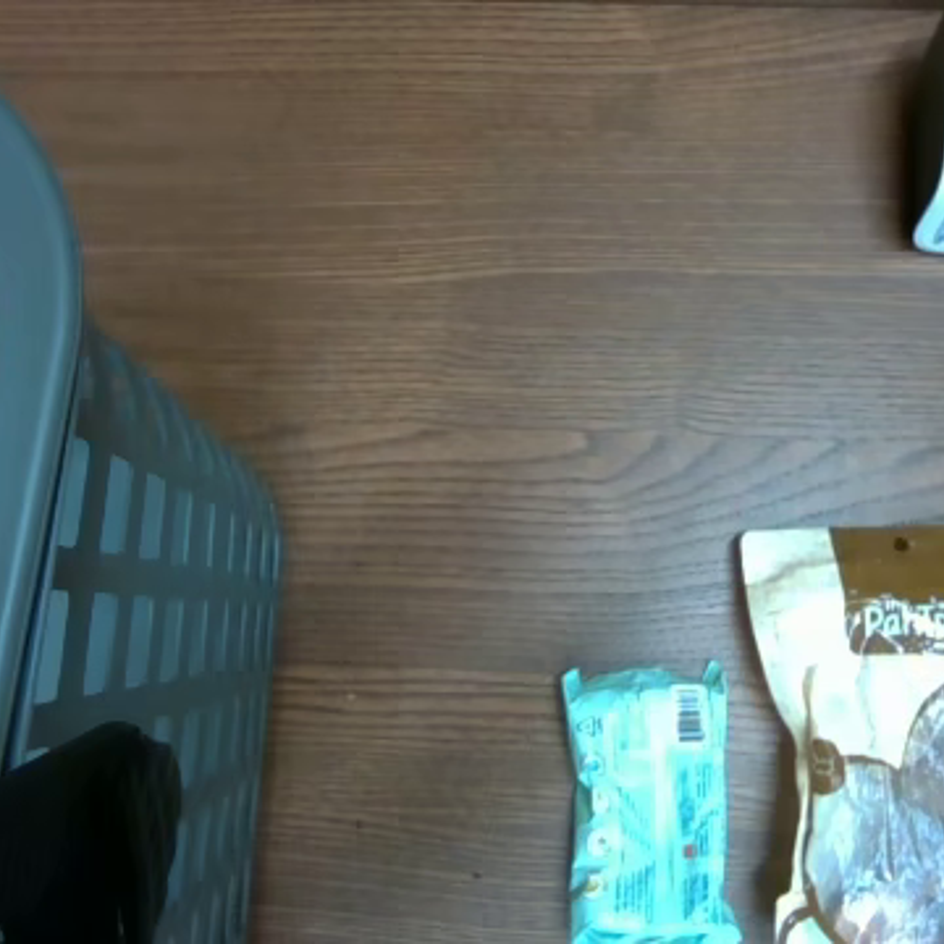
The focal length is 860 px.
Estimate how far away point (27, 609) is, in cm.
13.2
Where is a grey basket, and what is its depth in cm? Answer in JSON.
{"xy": [3, 536], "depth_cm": 13.1}
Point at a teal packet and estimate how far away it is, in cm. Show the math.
Pixel: (646, 717)
Edges: (574, 809), (724, 803)
Size in the image = √((724 - 574)² + (809 - 803)²) = 150 px
True size ≈ 6.8 cm
Distance = focal length · true size / size in the image = 860 · 6.8 / 150 = 39.0 cm
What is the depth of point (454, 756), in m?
0.41
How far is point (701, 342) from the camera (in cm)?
44.9
